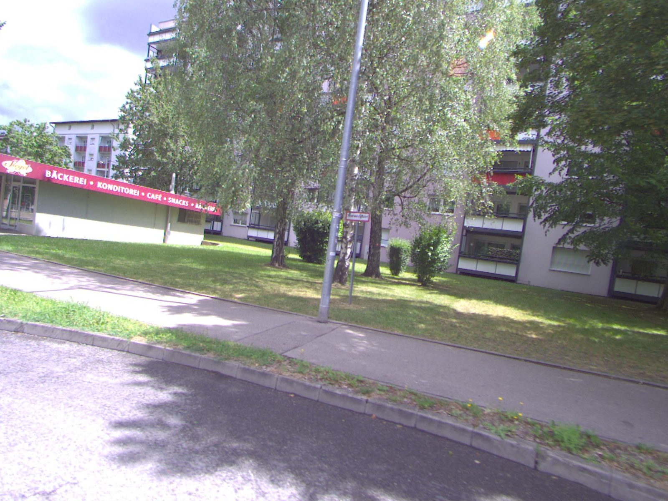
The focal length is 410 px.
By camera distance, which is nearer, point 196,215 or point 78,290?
point 78,290

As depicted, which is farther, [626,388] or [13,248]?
[13,248]

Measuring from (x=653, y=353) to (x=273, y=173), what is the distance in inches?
351

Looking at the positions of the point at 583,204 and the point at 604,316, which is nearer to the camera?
the point at 604,316

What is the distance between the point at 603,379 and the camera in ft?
19.0

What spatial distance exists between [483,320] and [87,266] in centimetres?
1033

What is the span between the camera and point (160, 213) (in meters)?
25.6

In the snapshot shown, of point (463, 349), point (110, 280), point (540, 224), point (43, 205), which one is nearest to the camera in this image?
point (463, 349)

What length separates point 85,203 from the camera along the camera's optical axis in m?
21.5

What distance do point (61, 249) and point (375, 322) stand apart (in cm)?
1202

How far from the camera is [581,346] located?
8202 mm

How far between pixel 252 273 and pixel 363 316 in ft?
19.7

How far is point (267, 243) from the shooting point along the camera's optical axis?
38.2 metres

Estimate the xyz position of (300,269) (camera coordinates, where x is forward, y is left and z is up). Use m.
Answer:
(17.47, 1.44, -0.79)

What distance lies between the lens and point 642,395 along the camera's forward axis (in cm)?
533

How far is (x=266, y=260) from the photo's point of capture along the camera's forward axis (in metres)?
19.8

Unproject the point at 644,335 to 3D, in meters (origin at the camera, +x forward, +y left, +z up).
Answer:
(10.90, -7.97, -2.10)

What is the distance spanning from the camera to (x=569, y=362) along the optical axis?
21.8ft

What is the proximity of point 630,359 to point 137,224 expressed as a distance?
24.2 metres

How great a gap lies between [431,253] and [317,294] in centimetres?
684

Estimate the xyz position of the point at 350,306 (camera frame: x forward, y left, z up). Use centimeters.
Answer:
(930, -37, -122)

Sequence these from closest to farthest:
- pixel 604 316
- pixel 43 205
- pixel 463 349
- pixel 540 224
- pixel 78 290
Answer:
pixel 463 349
pixel 78 290
pixel 604 316
pixel 43 205
pixel 540 224

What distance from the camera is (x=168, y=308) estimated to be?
704cm
